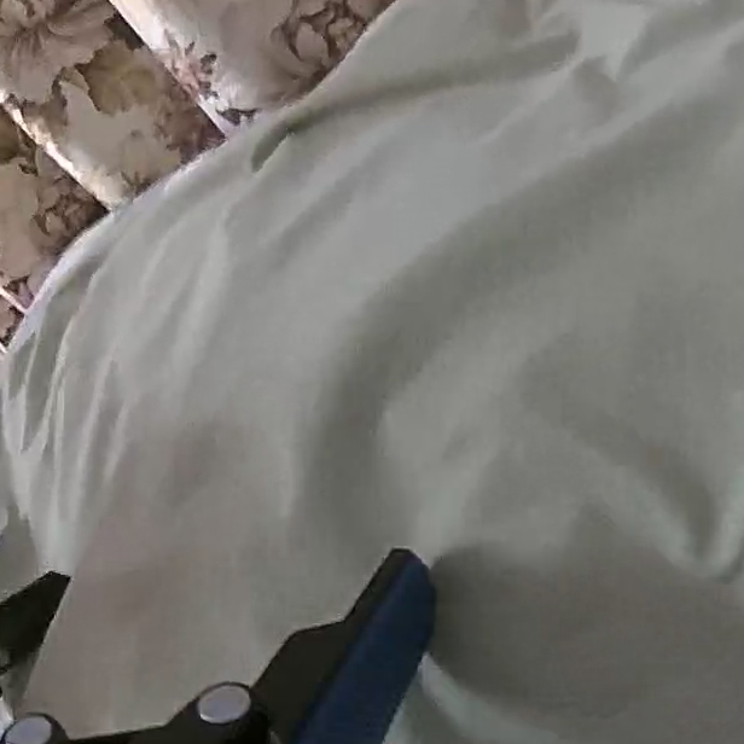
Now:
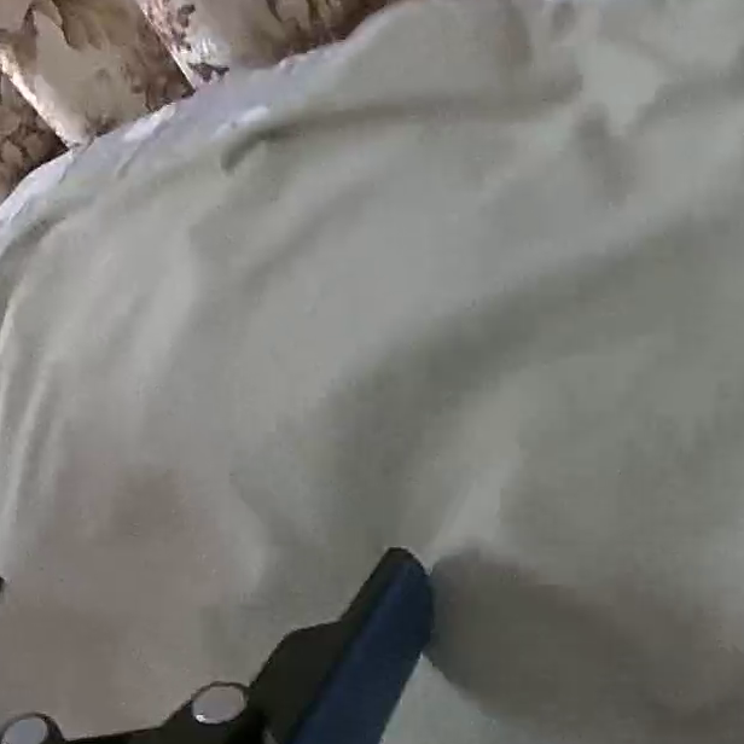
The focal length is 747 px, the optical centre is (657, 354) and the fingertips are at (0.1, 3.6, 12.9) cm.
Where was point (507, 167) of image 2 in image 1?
[513, 116]
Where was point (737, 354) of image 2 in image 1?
[732, 262]
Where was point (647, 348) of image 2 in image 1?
[647, 270]
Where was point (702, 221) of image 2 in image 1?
[692, 141]
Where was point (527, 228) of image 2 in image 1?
[532, 165]
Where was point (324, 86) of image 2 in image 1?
[339, 77]
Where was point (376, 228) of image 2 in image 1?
[400, 188]
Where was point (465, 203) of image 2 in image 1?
[475, 152]
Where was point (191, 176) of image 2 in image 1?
[224, 182]
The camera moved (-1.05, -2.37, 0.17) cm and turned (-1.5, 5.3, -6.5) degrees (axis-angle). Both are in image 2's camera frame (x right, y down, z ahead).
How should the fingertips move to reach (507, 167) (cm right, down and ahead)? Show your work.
Match in image 1: (513, 116)
Lens distortion: too large to triangulate
Depth ≈ 16.4 cm
Right of the camera ≈ -3.4 cm
Down from the camera ≈ -4.3 cm
From the fingertips = (right, down, depth) - fingertips = (-3.4, -4.3, 16.4) - (0.1, 3.6, 12.9) = (-3.5, -7.9, 3.5) cm
Between the fingers? no
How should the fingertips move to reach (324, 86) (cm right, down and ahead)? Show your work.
Match in image 1: (339, 77)
Lens distortion: too large to triangulate
Depth ≈ 18.4 cm
Right of the camera ≈ -9.3 cm
Down from the camera ≈ -7.5 cm
From the fingertips = (right, down, depth) - fingertips = (-9.3, -7.5, 18.4) - (0.1, 3.6, 12.9) = (-9.4, -11.1, 5.5) cm
Between the fingers? no
